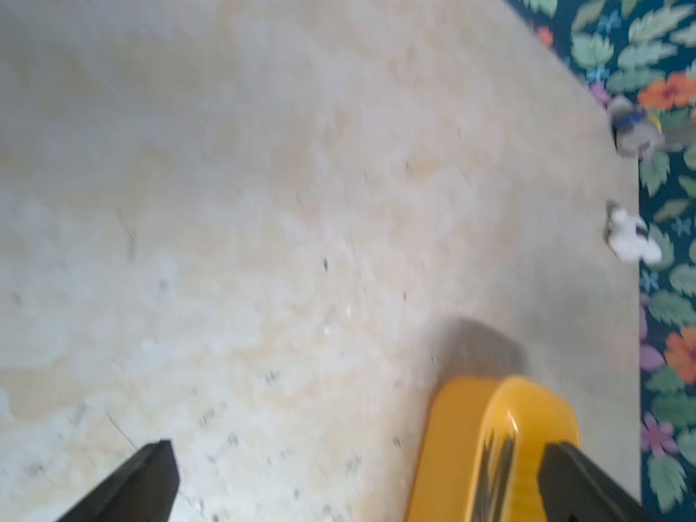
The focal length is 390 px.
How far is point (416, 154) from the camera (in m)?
0.37
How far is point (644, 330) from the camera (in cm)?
69.7
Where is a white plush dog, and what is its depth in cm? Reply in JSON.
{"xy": [635, 248], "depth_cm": 61.4}
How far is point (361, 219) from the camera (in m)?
0.33
